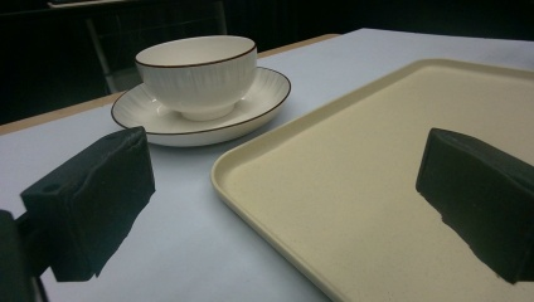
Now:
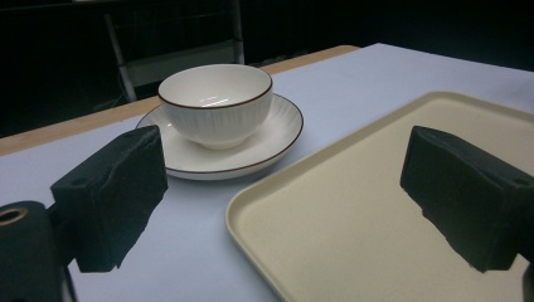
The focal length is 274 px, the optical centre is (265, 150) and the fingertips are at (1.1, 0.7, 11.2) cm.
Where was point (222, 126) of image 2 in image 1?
[204, 86]
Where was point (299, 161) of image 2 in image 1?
[289, 122]
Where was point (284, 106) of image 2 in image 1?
[270, 77]
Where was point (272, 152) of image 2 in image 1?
[260, 112]
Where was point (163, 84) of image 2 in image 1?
[143, 53]
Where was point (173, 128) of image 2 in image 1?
[156, 102]
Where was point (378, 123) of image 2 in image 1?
[369, 88]
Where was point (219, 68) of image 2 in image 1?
[201, 40]
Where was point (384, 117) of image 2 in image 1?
[375, 82]
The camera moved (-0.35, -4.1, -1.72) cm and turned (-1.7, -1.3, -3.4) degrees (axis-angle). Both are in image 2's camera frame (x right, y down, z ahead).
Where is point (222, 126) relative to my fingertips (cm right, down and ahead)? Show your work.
Match in image 1: (204, 86)
Lens distortion: small
Corrected for the turn = (204, 86) rotated by (1.7, 1.3, 3.4) degrees = (214, 74)
Shift in y = 74 − 126 = -52 px
Pixels from centre = 74 − 150 = -76 px
Depth = (focal length × move down − pixels from centre × move ahead) / shift = (274 × (-4.1) − (-76) × (-1.72)) / (-52) = (-1123.4 − 130.72) / (-52) = -1254.12 / (-52) = 24.1 cm
Right of the camera = (x − centre x) × depth / focal length = (222 − 265) × 24.1 / 274 = -3.8 cm
Down from the camera = (y − centre y) × depth / focal length = (126 − 150) × 24.1 / 274 = -2.1 cm
Offset = (right, down, depth) − fingertips = (-3.8, -2.1, 24.1) − (1.1, 0.7, 11.2) = (-4.9, -2.8, 12.9) cm
Between the fingers? no
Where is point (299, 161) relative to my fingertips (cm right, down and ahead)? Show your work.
Match in image 1: (289, 122)
Lens distortion: small
Corrected for the turn = (289, 122) rotated by (1.7, 1.3, 3.4) degrees = (297, 115)
Shift in y = 115 − 161 = -46 px
Pixels from centre = 115 − 150 = -35 px
Depth = (focal length × move down − pixels from centre × move ahead) / shift = (274 × (-4.1) − (-35) × (-1.72)) / (-46) = (-1123.4 − 60.2) / (-46) = -1183.6 / (-46) = 25.7 cm
Right of the camera = (x − centre x) × depth / focal length = (299 − 265) × 25.7 / 274 = 3.2 cm
Down from the camera = (y − centre y) × depth / focal length = (161 − 150) × 25.7 / 274 = 1.0 cm
Offset = (right, down, depth) − fingertips = (3.2, 1.0, 25.7) − (1.1, 0.7, 11.2) = (2.1, 0.3, 14.5) cm
Between the fingers? no
